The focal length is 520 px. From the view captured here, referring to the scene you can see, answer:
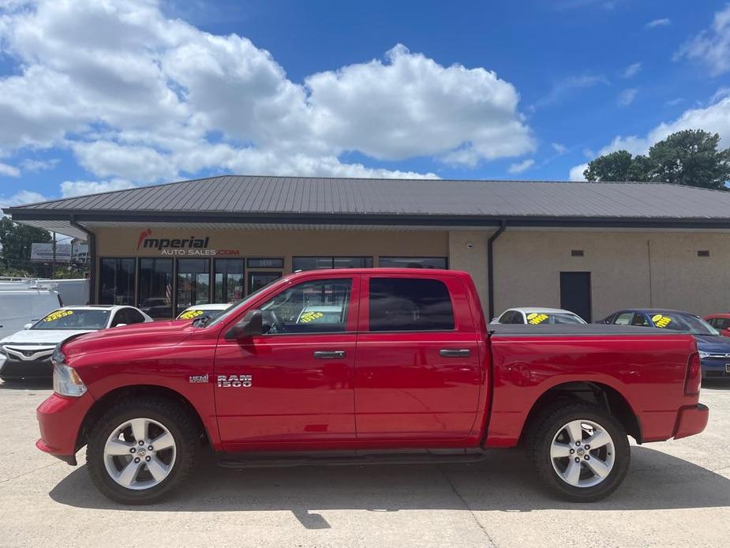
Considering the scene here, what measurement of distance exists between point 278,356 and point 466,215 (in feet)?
42.2

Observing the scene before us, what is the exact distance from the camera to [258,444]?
4230 millimetres

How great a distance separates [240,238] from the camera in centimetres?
1794

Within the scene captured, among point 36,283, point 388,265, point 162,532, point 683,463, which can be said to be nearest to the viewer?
point 162,532

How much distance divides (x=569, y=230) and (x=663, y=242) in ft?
12.2

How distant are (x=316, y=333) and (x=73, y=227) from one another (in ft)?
52.7

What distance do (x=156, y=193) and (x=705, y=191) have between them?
2287 cm

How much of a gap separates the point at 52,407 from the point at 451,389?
10.5ft

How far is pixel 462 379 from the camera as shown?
13.9 feet

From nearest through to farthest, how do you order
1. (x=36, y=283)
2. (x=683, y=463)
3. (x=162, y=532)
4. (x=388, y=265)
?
(x=162, y=532)
(x=683, y=463)
(x=36, y=283)
(x=388, y=265)

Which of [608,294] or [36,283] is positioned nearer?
[36,283]

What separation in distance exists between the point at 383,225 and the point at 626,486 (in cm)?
1234

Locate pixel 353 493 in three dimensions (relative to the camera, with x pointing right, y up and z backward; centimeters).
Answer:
(-9, -188, -447)

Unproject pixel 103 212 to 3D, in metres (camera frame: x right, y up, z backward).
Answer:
(-7.67, 1.80, -15.30)

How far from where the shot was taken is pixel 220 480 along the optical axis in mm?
4785

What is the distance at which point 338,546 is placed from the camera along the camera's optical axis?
11.5 ft

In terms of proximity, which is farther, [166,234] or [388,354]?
[166,234]

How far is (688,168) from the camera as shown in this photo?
188ft

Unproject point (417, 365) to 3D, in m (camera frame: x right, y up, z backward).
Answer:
(0.42, -0.74, -4.21)

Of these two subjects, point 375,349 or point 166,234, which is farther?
point 166,234

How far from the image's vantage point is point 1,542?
3.54 metres

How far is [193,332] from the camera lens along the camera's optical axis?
4.27 m

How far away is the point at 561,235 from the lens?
1839 cm
